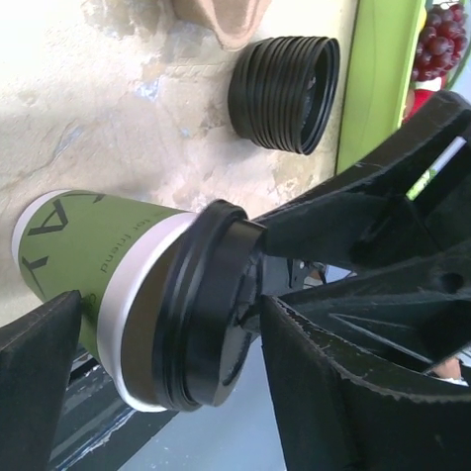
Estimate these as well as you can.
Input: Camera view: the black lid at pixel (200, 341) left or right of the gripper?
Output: Pretty sure it's right.
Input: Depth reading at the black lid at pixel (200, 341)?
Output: That's 13.6 cm.
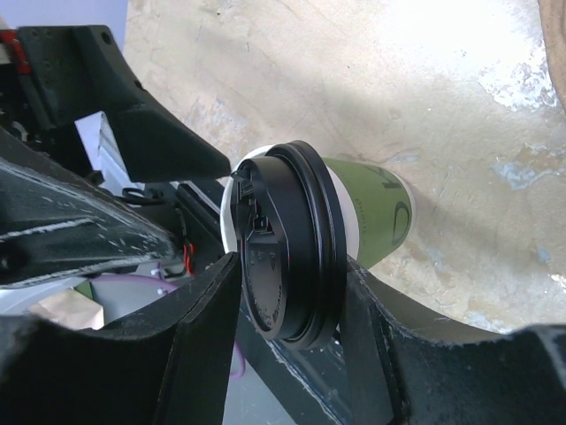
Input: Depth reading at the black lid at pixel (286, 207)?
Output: That's 12.0 cm.
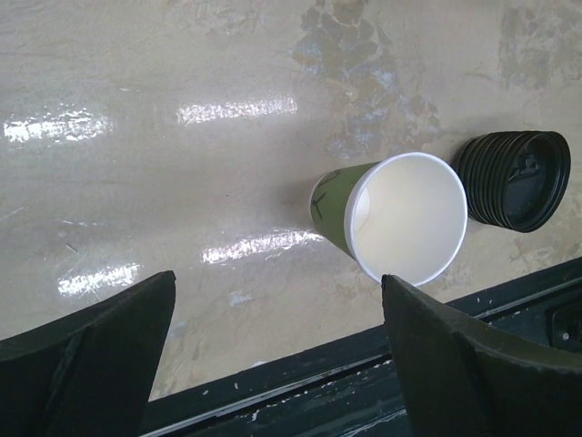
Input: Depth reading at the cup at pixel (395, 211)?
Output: That's 29.5 cm.
